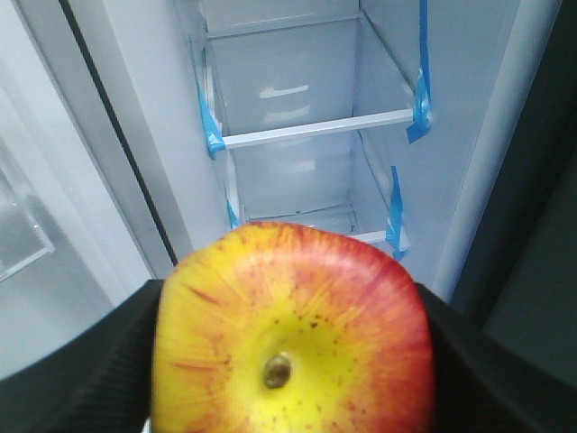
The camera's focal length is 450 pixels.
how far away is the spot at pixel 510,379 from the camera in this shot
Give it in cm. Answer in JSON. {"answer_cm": 7.4}
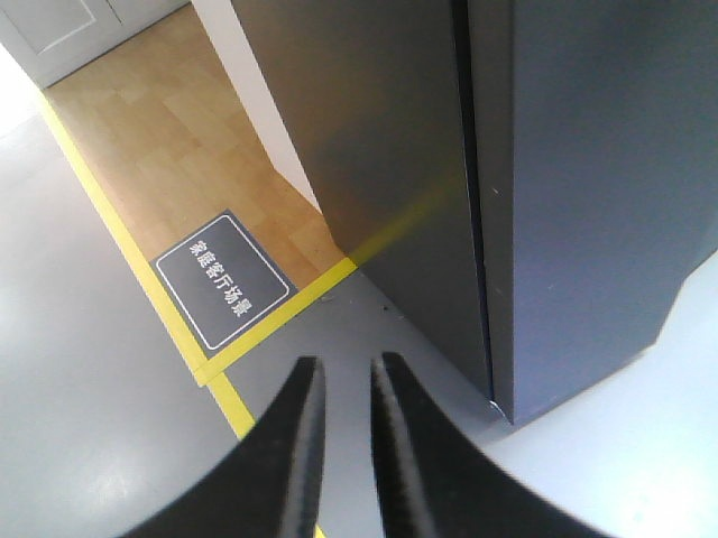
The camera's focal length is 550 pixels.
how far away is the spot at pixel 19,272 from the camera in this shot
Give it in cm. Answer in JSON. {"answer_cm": 183.8}
